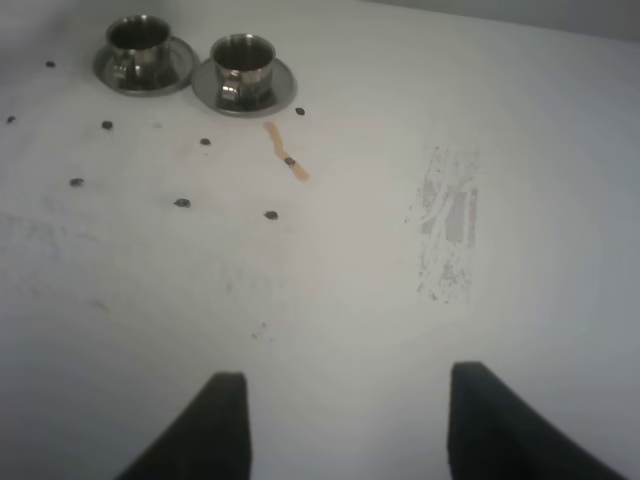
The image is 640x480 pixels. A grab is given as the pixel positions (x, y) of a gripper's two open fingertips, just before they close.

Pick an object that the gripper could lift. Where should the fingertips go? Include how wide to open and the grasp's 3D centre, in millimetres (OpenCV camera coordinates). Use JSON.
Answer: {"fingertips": [[200, 79], [285, 79]], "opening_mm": 80, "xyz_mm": [-75, -154, 582]}

